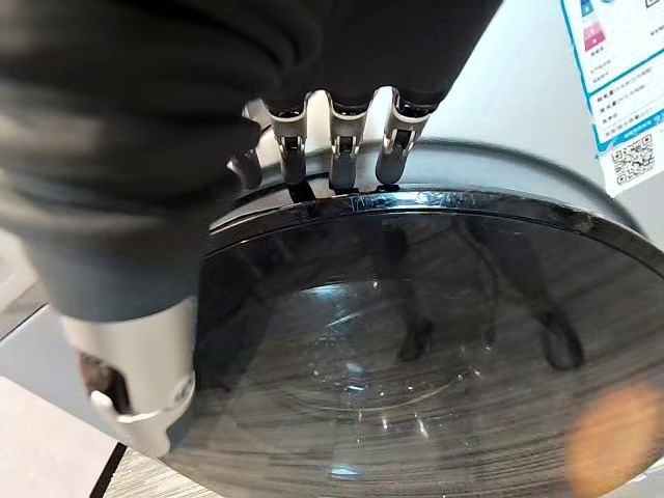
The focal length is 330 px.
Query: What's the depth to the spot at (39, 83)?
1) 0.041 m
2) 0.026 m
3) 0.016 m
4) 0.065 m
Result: 1
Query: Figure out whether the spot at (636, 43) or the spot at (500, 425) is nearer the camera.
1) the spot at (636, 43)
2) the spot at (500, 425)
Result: 1
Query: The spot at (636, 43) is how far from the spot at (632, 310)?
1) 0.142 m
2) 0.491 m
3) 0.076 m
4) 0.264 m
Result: 1
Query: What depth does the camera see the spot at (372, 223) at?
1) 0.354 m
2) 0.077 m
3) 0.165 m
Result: 3
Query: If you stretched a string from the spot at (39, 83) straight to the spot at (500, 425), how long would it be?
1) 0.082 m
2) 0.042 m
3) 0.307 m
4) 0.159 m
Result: 3
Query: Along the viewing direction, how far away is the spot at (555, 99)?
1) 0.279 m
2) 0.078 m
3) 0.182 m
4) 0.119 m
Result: 3
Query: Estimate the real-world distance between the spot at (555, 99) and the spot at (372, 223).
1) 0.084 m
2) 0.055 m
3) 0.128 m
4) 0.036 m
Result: 3
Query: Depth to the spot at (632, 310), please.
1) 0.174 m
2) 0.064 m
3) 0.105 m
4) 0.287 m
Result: 1
